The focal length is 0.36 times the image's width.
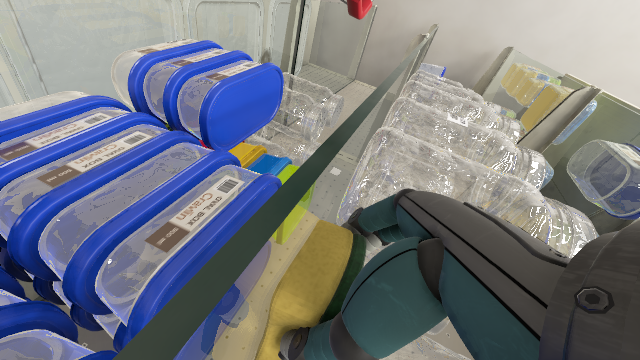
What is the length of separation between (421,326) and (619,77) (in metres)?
1.867

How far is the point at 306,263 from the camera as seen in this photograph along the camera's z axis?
115mm

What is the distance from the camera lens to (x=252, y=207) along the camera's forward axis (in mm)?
227

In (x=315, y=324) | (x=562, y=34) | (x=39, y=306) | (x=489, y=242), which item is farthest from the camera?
(x=562, y=34)

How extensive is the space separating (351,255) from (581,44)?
1753 millimetres

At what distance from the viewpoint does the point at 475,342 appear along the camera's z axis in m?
0.052

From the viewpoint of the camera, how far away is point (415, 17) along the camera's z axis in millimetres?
1371

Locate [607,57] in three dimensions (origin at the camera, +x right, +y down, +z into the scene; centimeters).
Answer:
(135.5, -57.8, 116.1)

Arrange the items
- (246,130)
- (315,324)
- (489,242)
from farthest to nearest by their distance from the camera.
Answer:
(246,130)
(315,324)
(489,242)

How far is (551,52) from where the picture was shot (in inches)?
48.33

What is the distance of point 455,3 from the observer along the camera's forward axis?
1.276m

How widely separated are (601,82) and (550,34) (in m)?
0.349

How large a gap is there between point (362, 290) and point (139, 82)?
36.3 cm

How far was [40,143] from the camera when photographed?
0.718 feet

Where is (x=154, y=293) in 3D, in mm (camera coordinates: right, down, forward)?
(-102, 70, 152)

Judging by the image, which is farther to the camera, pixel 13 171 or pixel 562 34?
pixel 562 34

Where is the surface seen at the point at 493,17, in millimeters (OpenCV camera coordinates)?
(878, -822, 1246)

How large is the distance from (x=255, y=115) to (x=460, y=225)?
349mm

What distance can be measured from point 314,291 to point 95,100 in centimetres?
32.5

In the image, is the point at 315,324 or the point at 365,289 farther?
the point at 315,324

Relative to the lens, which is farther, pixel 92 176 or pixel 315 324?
pixel 92 176

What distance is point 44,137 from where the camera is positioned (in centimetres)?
22.6

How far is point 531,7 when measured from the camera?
1.176m
